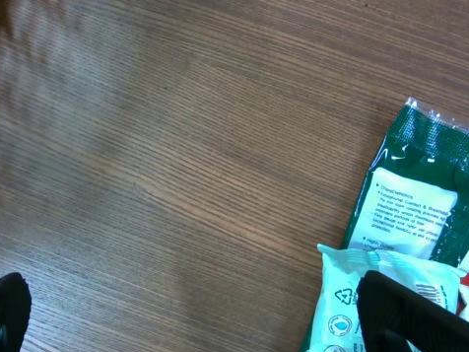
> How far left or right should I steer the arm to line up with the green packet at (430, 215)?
right: 0.148 m
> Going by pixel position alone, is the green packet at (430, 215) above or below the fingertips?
above
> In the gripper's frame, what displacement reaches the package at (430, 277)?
right: 0.139 m; down: 0.063 m; forward: 0.072 m
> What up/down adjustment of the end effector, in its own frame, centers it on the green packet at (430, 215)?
down: 0.037 m
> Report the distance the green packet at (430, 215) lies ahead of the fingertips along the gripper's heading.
~0.099 m
